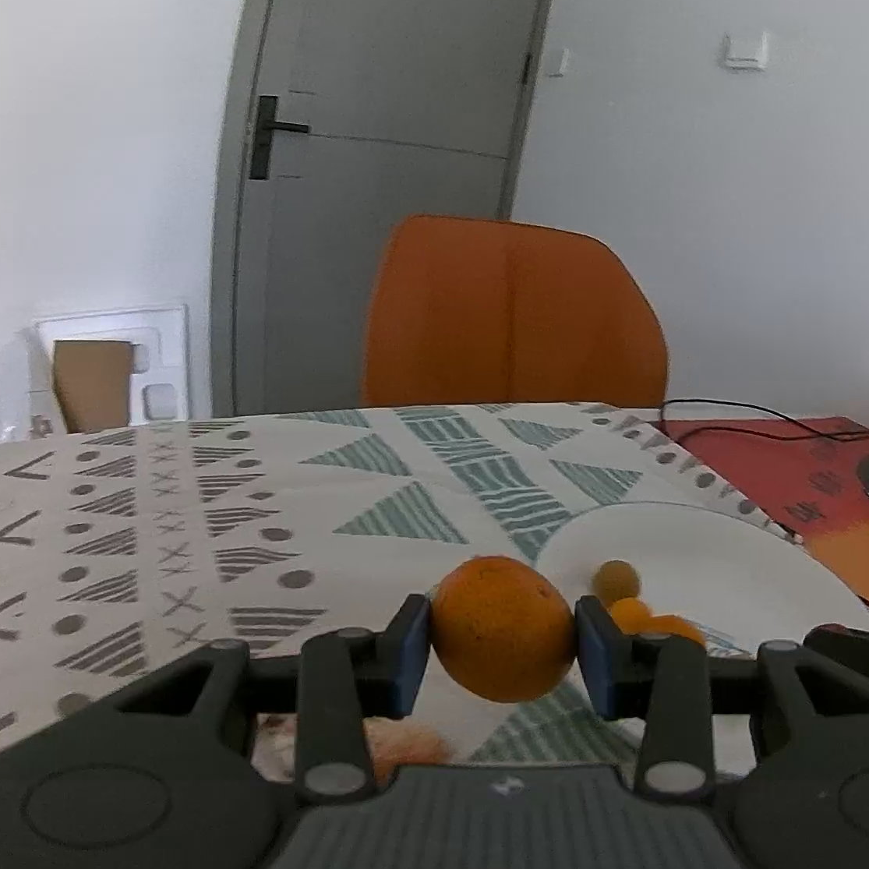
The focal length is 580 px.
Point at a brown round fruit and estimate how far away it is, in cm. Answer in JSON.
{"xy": [501, 627], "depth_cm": 12.9}
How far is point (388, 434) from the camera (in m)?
0.456
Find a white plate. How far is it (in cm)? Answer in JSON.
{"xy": [708, 568], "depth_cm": 33.9}
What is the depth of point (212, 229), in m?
1.286
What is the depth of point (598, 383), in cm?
84.7
